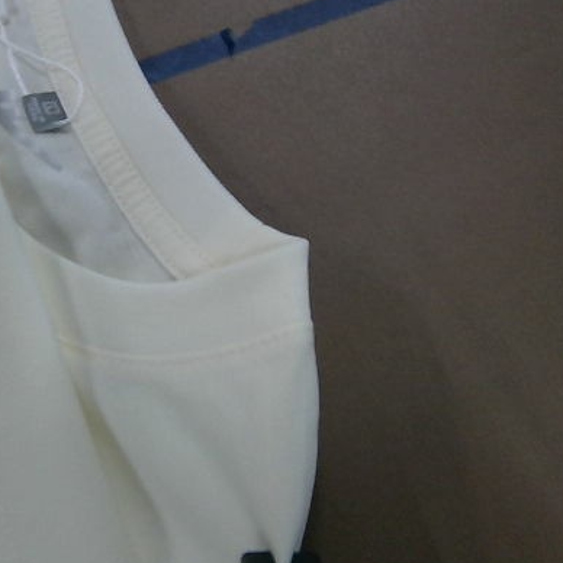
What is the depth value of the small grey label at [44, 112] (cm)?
22.8
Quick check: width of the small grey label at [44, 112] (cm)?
1.2
